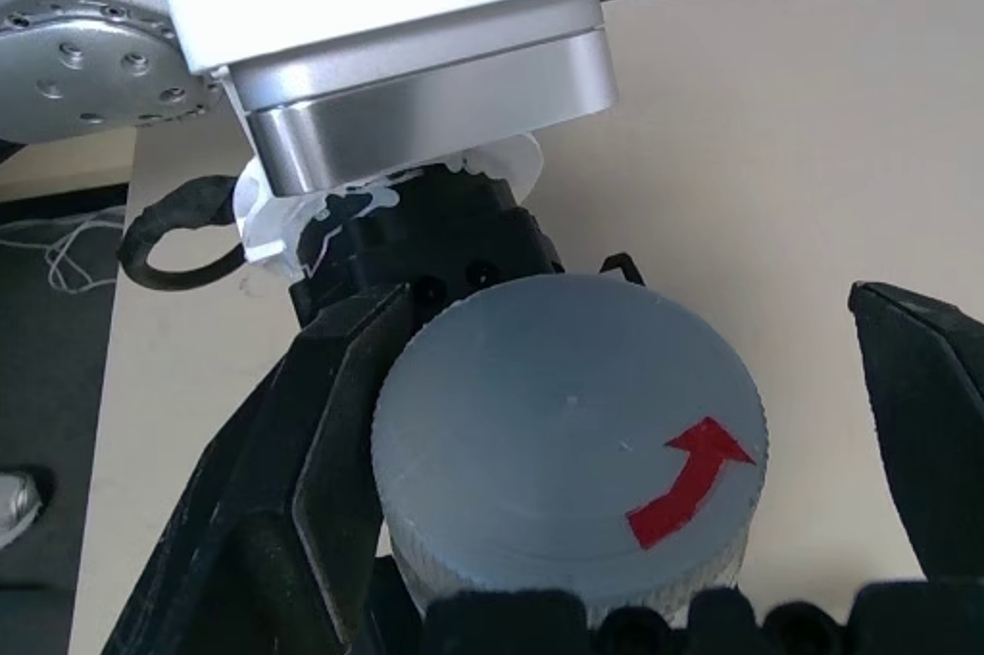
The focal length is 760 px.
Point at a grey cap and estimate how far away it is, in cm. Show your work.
Location: (573, 431)
Endpoints: (373, 428), (766, 463)
Apparent size = √((766 - 373)² + (463 - 428)²) = 395 px
True size ≈ 4.7 cm
Distance = focal length · true size / apparent size = 760 · 4.7 / 395 = 9.0 cm
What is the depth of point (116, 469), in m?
0.27
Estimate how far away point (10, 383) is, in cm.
97.1
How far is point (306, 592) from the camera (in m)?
0.08
